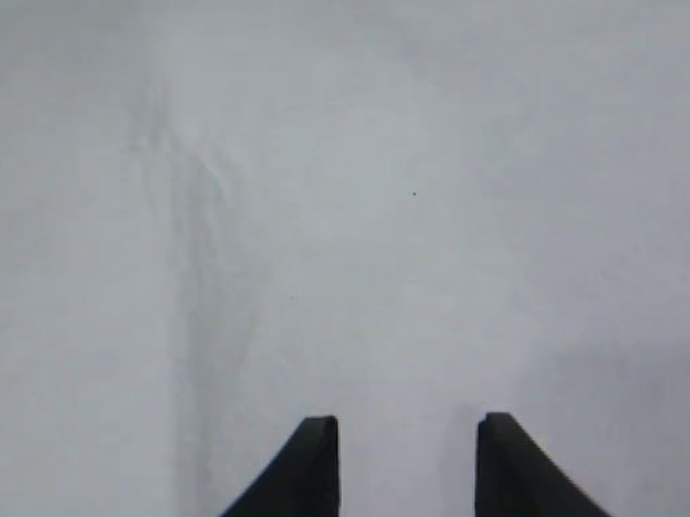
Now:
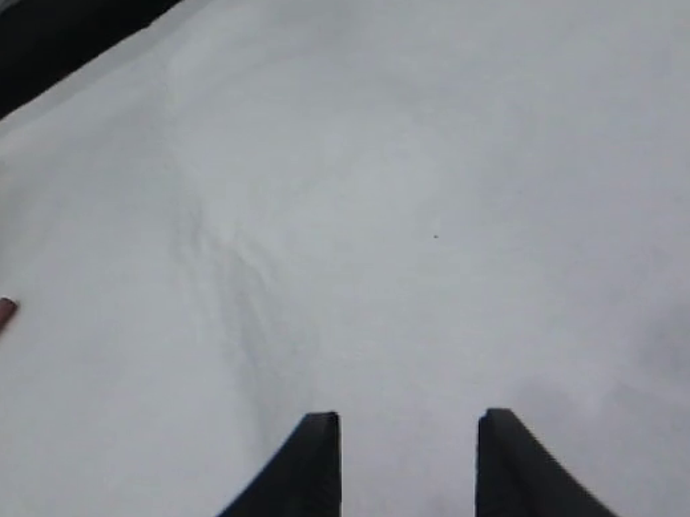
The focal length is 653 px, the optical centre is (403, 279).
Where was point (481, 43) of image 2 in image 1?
[499, 11]
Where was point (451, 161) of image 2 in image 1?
[445, 123]
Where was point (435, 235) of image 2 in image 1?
[414, 194]
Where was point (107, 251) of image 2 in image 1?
[54, 123]
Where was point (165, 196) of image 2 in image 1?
[131, 80]
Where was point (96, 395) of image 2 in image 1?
[14, 272]
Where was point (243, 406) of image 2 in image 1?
[178, 319]
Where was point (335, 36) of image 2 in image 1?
out of view
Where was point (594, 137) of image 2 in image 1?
[592, 136]
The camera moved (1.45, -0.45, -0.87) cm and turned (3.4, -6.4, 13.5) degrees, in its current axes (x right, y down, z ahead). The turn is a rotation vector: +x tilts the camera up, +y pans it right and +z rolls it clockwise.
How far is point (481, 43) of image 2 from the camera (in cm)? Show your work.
Match in image 1: (499, 11)
Lens distortion: small
Corrected for the turn = (499, 11) rotated by (-3.4, 6.4, -13.5) degrees = (510, 28)
Disparity in x = 510 − 481 = 29 px
Pixels from centre = 510 − 403 = 107 px
Depth = (focal length × move right − pixels from centre × move ahead) / disparity = (653 × 1.45 − 107 × (-0.87)) / 29 = (946.85 − (-93.09)) / 29 = 1039.94 / 29 = 35.9 cm
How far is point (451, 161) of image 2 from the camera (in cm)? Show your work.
Match in image 1: (445, 123)
Lens distortion: small
Corrected for the turn = (445, 123) rotated by (-3.4, 6.4, -13.5) degrees = (484, 148)
Disparity in x = 484 − 451 = 33 px
Pixels from centre = 484 − 403 = 81 px
Depth = (focal length × move right − pixels from centre × move ahead) / disparity = (653 × 1.45 − 81 × (-0.87)) / 33 = (946.85 − (-70.47)) / 33 = 1017.32 / 33 = 30.8 cm
